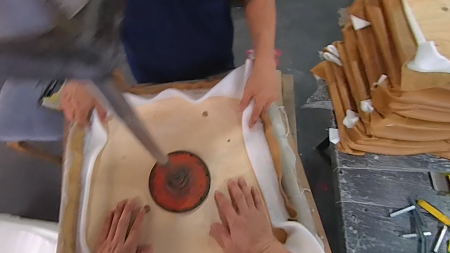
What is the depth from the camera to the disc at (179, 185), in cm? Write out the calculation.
Edge pixels: (148, 182), (210, 181)
Real size across the view ≈ 14.5 cm
Apparent size = sqrt((210 - 148)^2 + (182 - 181)^2) = 62 px
Focal length ≈ 250 px
Distance = focal length * real size / apparent size = 250 * 14.5 / 62 = 58.5 cm
